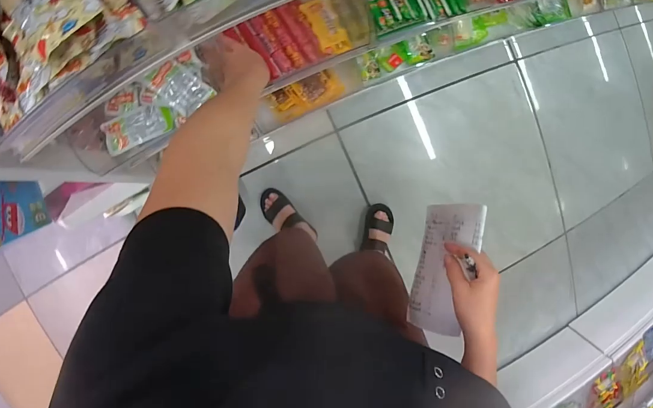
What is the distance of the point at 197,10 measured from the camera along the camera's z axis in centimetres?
29.0

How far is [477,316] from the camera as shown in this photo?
1.409ft

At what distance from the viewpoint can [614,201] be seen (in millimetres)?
1261

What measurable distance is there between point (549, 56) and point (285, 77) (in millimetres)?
1218

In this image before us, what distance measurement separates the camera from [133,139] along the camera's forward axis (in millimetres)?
593

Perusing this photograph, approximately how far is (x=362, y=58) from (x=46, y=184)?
736mm

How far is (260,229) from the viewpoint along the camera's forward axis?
119.4cm

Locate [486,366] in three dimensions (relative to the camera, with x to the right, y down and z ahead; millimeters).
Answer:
(208, 211, 416)

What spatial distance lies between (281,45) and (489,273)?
486 millimetres

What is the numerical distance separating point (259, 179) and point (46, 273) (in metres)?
0.979

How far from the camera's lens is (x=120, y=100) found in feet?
1.869

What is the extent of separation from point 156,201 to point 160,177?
0.028 m

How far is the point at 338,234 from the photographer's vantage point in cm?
128.3

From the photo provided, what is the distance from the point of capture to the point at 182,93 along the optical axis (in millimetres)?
567

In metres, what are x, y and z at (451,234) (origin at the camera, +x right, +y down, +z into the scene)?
(0.179, 0.043, 0.509)

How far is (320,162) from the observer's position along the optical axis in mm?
1250

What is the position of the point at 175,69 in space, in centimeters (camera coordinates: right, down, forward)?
(-24.8, -22.2, 54.4)
